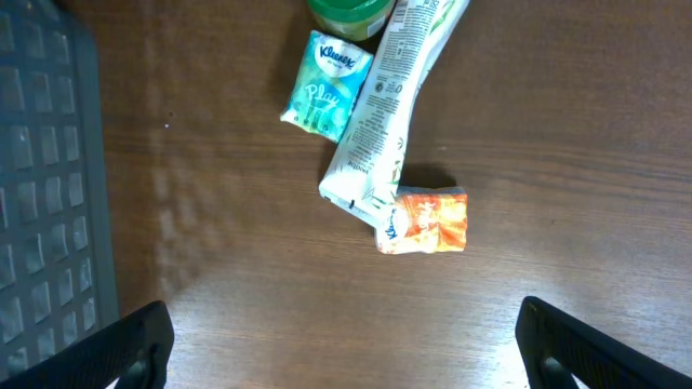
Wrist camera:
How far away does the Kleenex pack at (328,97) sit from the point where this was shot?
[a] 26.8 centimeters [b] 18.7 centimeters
a
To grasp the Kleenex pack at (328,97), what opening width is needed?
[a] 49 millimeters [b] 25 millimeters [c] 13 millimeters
a
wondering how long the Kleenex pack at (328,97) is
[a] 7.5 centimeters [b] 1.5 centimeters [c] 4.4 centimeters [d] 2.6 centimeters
a
